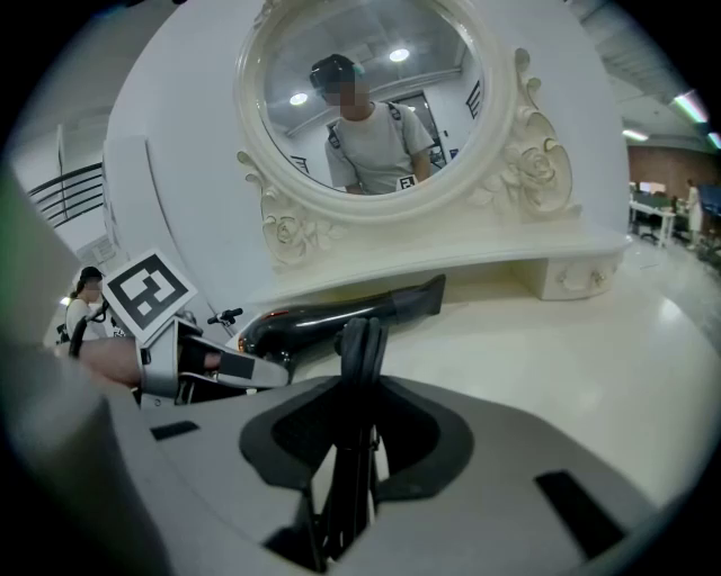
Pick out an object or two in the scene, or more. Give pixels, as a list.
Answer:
- bundled black power cord (363, 339)

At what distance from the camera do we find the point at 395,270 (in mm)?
227

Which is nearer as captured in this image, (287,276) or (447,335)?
(447,335)

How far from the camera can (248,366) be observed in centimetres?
13.2

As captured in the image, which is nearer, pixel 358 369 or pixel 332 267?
pixel 358 369

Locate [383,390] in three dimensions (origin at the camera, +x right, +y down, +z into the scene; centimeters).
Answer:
(1.2, 5.6, 8.6)

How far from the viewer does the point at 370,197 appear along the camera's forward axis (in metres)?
0.275

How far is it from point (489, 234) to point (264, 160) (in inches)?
18.25

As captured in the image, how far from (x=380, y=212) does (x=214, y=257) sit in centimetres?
66.5

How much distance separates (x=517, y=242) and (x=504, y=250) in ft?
0.127

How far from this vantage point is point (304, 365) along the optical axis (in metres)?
0.235

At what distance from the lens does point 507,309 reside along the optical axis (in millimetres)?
198

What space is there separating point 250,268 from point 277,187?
30.0 cm

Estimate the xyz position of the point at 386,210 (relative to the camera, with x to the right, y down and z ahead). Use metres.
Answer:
(0.043, -0.138, 0.276)

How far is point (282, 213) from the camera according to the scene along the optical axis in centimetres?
34.2

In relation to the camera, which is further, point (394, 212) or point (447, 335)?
point (394, 212)

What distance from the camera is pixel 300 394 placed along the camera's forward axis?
0.073m

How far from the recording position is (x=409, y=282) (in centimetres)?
24.0
